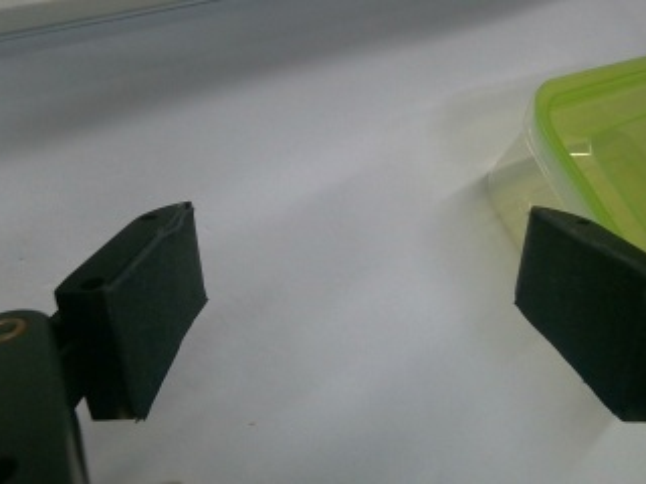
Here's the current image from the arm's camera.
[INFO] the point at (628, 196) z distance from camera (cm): 16
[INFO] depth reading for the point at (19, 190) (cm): 14
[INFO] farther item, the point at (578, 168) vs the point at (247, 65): point at (247, 65)
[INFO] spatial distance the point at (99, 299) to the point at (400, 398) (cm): 11
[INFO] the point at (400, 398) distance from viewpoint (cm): 15
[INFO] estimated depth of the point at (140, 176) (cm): 15
